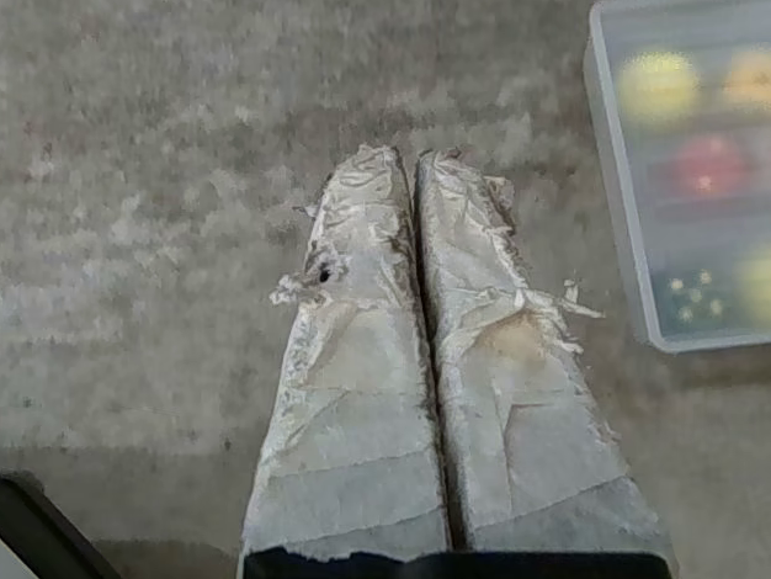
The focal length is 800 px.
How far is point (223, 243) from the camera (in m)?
0.675
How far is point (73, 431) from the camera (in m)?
0.645
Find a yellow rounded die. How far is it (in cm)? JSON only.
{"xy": [658, 79], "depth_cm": 62.1}
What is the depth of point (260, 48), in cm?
71.7
